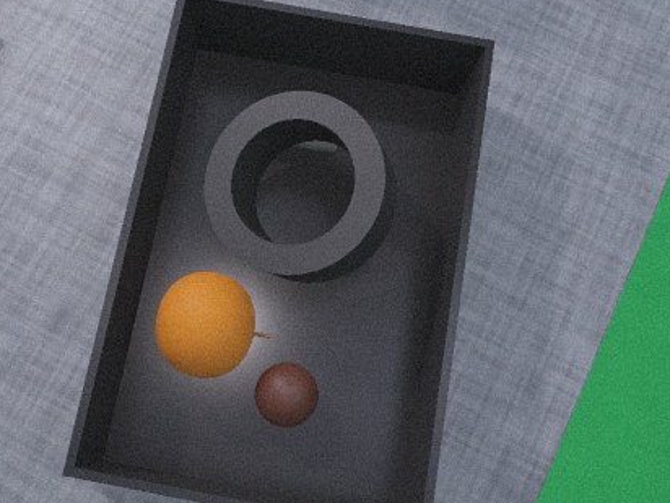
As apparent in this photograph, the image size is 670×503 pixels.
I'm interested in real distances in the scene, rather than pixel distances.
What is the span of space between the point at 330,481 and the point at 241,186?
7.65 inches

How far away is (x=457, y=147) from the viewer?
1.664 feet

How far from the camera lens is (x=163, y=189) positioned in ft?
1.663

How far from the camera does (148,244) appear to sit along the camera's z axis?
0.492m

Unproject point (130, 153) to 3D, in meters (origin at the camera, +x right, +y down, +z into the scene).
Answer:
(-0.143, -0.068, 0.520)

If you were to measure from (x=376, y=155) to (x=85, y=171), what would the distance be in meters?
0.213

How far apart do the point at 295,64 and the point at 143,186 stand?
15.7 centimetres

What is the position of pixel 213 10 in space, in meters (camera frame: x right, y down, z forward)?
(-0.078, -0.155, 0.481)

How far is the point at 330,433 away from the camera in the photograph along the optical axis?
48.8 cm

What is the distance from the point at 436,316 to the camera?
0.473m

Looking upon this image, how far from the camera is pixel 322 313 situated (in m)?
0.504

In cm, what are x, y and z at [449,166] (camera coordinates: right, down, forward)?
(7.8, -5.8, 52.5)

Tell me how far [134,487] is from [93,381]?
2.42 inches

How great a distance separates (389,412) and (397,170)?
0.540 feet

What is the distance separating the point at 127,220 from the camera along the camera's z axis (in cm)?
43.4

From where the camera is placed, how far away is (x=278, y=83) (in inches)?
21.10

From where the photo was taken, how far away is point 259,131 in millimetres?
452
